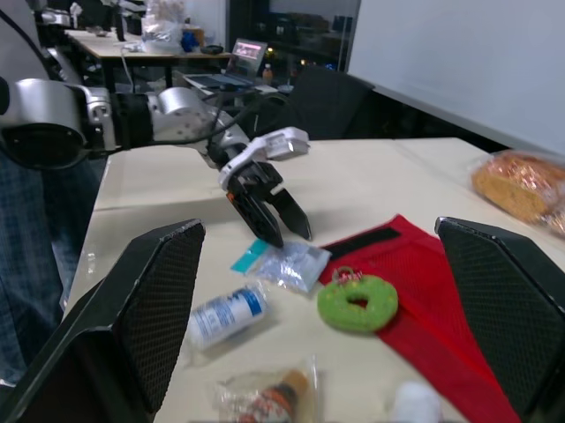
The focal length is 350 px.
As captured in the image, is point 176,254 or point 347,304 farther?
point 347,304

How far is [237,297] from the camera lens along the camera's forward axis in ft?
0.96

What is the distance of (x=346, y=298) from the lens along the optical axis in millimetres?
322

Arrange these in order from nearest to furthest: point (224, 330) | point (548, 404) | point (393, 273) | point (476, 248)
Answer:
point (548, 404), point (476, 248), point (224, 330), point (393, 273)

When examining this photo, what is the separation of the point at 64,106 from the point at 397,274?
366 millimetres

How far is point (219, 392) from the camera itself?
24.3 centimetres

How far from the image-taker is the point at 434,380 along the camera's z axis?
26.3cm

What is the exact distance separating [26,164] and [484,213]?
23.01 inches

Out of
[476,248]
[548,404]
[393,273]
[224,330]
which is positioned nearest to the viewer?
[548,404]

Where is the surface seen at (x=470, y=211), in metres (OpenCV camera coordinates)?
(0.284, -0.003, 0.523)

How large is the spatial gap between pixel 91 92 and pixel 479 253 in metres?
0.38

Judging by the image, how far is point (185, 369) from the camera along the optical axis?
25.6cm

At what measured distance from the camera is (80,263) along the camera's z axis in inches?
13.39

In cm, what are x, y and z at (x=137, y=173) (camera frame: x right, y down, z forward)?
(-21.1, -5.7, 49.6)

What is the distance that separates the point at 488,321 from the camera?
0.08 metres

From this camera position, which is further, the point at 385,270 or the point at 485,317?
the point at 385,270

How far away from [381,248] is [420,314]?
10.4 centimetres

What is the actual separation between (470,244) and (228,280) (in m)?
0.28

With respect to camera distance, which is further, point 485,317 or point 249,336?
point 249,336

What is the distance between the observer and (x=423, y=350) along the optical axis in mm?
285

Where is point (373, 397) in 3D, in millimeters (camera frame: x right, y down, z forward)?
(66, 135, 252)

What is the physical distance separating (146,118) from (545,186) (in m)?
0.54

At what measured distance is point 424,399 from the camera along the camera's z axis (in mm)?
236
